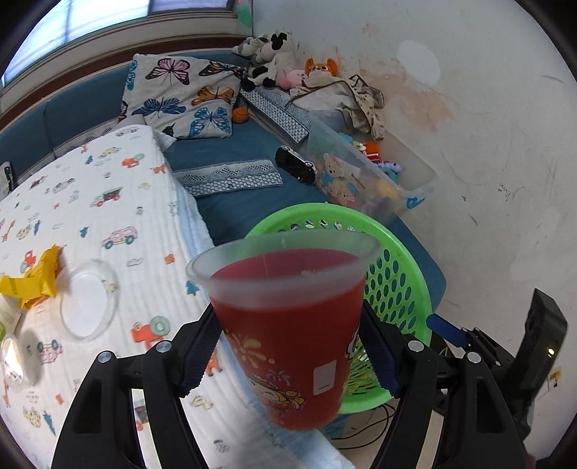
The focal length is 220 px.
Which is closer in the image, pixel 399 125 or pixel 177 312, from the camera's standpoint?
pixel 177 312

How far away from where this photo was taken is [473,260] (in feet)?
2.029

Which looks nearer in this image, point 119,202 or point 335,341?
point 335,341

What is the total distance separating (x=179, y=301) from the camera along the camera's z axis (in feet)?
0.651

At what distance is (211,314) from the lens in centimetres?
9.8

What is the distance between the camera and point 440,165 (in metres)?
0.614

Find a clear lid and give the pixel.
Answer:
(88,299)

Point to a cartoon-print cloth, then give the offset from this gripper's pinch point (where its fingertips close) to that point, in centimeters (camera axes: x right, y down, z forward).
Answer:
[108,216], offset (-24.3, -7.4, 9.5)

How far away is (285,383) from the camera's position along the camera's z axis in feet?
0.284

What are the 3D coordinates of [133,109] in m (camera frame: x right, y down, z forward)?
(-0.693, -0.610, 0.672)

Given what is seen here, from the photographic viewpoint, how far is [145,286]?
196 millimetres

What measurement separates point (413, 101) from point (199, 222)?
0.814 metres

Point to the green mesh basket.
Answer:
[396, 288]

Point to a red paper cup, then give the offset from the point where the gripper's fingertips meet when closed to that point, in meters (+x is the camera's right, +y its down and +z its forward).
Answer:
(288, 339), offset (0.001, 0.001, -0.051)

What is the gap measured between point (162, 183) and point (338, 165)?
0.540 metres

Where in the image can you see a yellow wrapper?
(32, 281)

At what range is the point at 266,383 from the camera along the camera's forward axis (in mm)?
90

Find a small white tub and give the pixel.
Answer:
[14, 364]

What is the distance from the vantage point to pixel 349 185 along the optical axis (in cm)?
65.7

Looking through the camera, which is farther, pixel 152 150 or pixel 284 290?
pixel 152 150

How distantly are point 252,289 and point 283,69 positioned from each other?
115.5cm

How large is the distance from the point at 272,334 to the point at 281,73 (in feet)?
3.795

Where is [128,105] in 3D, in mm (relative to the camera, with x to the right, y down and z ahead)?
(-720, -634, 654)
